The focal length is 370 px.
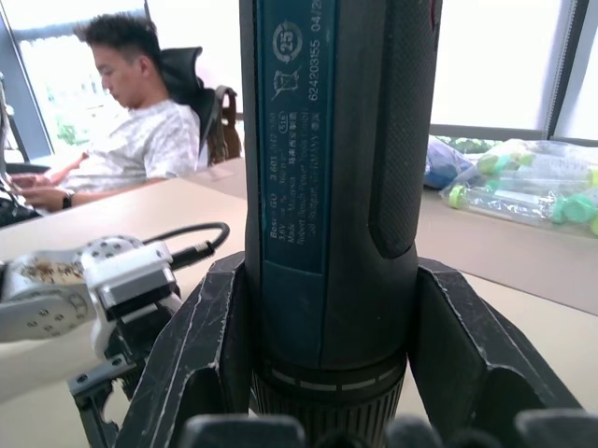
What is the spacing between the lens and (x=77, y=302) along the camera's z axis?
265mm

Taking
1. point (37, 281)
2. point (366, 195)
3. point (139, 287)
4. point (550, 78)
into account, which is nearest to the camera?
point (366, 195)

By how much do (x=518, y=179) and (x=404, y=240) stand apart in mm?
563

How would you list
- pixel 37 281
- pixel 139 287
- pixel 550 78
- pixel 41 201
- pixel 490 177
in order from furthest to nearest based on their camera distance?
pixel 41 201 > pixel 550 78 > pixel 490 177 > pixel 37 281 > pixel 139 287

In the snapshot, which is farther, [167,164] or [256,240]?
[167,164]

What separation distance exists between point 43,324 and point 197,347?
0.263 meters

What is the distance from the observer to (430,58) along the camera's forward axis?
6.1cm

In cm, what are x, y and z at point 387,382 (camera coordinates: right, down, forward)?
(1.9, 3.4, 7.7)

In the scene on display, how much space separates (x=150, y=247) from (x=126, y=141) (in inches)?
42.54

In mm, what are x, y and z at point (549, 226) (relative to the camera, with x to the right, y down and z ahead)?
(323, 7, 467)

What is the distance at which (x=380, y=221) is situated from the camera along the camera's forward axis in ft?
0.210

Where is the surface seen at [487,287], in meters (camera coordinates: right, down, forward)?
(0.185, 0.065, 0.358)

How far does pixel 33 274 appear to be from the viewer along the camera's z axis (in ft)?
0.851

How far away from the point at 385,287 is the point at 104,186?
4.068ft

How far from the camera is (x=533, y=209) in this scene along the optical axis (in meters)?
0.479

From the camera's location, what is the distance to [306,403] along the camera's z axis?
0.076m

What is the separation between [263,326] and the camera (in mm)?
76

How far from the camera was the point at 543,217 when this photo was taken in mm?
471

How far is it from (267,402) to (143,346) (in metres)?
0.152

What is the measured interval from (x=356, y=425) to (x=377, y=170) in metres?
0.055

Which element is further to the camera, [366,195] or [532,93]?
[532,93]

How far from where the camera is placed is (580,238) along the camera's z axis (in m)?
0.441
